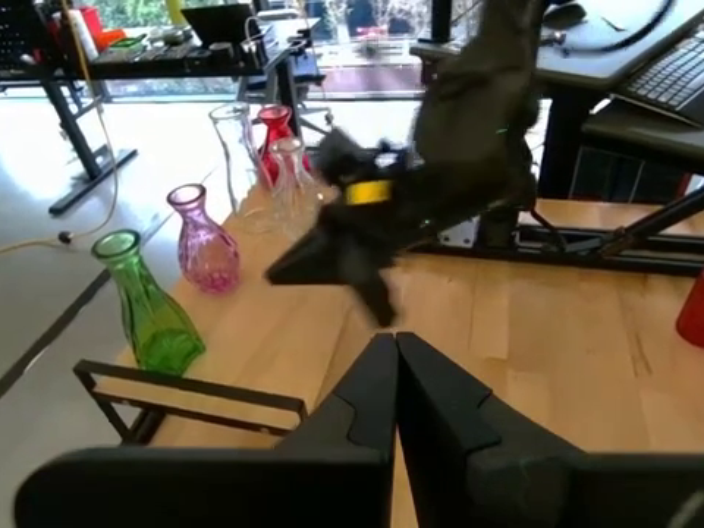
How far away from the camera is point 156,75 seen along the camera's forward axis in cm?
199.3

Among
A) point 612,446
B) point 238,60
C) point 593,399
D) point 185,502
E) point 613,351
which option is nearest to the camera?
point 185,502

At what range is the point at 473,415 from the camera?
0.219 feet

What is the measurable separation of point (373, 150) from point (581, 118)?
0.758 m

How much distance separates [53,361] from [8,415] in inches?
9.51

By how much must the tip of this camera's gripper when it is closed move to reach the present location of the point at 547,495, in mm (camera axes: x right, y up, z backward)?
(8, 0, 69)

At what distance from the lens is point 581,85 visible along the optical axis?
2.860 feet

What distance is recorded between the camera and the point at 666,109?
855 millimetres

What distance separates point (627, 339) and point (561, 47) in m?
0.681

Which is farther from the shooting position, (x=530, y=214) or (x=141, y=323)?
(x=530, y=214)

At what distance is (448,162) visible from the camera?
295mm

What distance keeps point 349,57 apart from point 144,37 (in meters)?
1.517

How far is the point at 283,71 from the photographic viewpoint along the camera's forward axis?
2107 mm

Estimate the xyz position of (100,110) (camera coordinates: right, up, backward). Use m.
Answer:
(-1.743, 1.062, -3.259)

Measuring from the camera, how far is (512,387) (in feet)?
1.775

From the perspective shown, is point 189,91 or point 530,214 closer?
point 530,214

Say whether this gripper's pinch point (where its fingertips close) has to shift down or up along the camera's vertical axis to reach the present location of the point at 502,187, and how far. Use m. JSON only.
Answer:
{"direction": "up", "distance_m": 0.073}

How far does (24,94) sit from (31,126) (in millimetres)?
556

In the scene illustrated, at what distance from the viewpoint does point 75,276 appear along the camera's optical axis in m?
2.179

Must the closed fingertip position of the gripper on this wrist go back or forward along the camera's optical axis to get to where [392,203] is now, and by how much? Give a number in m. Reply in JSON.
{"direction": "forward", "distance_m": 0.233}

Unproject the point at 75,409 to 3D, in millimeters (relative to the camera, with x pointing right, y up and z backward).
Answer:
(-941, -496, -1588)

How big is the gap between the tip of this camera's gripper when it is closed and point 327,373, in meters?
0.302

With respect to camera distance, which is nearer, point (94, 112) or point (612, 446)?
point (612, 446)

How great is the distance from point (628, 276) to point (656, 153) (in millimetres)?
307

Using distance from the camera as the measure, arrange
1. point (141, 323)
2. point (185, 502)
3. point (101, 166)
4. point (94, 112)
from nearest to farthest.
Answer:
point (185, 502) < point (141, 323) < point (101, 166) < point (94, 112)

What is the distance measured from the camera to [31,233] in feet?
8.199

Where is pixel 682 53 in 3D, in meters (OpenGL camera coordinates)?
(0.699, 0.445, -1.004)
